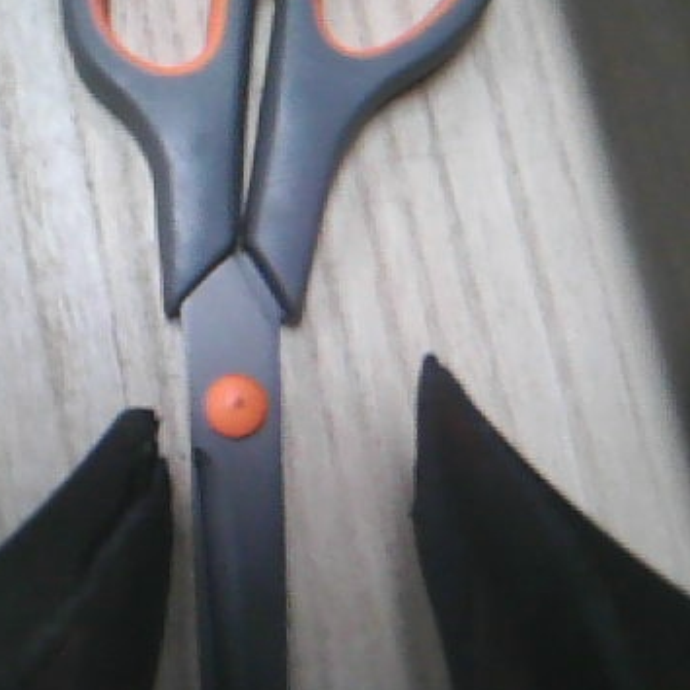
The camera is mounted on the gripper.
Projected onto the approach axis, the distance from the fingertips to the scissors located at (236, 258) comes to 51mm.
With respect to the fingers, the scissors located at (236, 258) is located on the left.
